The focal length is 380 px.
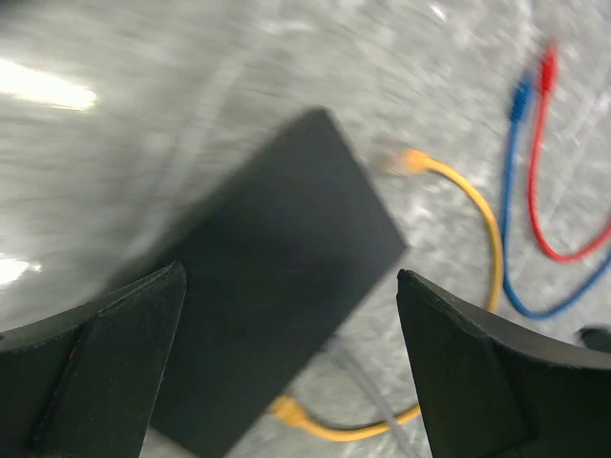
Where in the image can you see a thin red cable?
(533, 191)

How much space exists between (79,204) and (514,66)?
299 mm

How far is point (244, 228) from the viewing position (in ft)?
0.550

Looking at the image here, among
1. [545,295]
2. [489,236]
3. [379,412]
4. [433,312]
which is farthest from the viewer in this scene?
[545,295]

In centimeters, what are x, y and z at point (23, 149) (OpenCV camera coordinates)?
(-10.8, -3.2, 14.3)

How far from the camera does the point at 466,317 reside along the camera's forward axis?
0.094 meters

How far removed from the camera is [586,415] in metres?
0.054

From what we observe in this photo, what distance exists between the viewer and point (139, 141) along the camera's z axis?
0.532ft

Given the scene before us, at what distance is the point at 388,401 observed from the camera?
27.5cm

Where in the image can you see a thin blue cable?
(506, 233)

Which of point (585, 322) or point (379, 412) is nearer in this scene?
point (379, 412)

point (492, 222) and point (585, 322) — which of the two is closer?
point (492, 222)

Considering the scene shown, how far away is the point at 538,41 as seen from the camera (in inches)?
11.18

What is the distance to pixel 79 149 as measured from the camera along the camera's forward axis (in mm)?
152

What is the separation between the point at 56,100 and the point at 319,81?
0.122 metres

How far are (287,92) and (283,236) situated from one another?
0.247ft

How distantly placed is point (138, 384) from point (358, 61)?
0.622 feet

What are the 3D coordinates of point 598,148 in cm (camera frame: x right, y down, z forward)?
(28.5, -8.1, 35.8)

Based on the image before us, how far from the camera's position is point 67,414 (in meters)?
0.077
